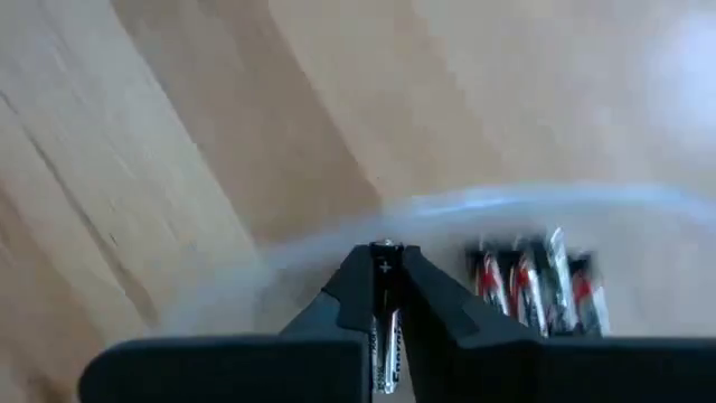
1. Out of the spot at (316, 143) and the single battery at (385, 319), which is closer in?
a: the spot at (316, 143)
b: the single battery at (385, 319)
b
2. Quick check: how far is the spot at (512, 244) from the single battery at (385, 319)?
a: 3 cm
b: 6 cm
b
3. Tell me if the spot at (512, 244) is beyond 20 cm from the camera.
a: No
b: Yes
a
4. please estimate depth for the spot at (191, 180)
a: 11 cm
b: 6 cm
a
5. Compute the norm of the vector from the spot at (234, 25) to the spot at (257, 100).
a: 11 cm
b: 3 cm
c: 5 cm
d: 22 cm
b
